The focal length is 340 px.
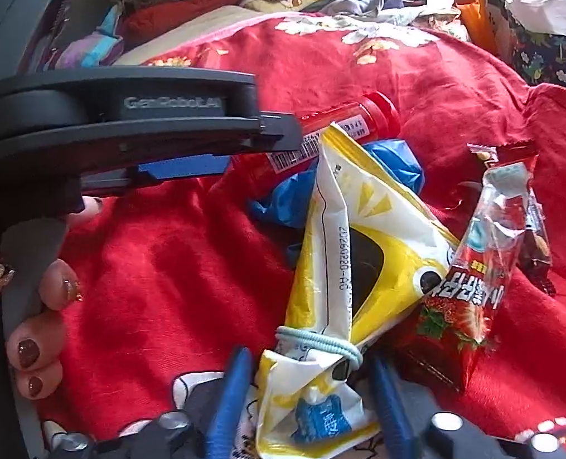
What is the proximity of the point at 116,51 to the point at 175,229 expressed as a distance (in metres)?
1.232

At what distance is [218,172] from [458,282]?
0.139m

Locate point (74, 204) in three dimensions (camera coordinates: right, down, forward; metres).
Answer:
(-0.067, -0.010, 0.095)

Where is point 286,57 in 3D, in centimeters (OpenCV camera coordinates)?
(0.1, -17.3, 31.1)

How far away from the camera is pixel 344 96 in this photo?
0.717ft

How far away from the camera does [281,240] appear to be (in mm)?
148

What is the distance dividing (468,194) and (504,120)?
0.267 feet

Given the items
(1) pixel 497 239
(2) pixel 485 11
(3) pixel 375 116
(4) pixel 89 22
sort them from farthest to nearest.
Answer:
(4) pixel 89 22
(2) pixel 485 11
(3) pixel 375 116
(1) pixel 497 239

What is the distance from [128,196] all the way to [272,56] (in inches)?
8.65

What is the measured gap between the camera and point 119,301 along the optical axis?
13.7cm

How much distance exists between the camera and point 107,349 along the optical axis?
0.396 ft

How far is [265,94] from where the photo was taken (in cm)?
24.5

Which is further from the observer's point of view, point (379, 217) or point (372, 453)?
point (379, 217)

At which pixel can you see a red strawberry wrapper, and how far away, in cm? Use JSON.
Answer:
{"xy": [473, 289], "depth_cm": 9.6}

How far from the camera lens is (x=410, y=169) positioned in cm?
13.8

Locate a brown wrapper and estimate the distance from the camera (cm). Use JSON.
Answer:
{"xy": [535, 245], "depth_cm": 11.0}

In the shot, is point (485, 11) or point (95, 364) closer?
point (95, 364)

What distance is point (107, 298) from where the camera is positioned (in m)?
0.139

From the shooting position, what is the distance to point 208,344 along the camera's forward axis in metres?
0.127
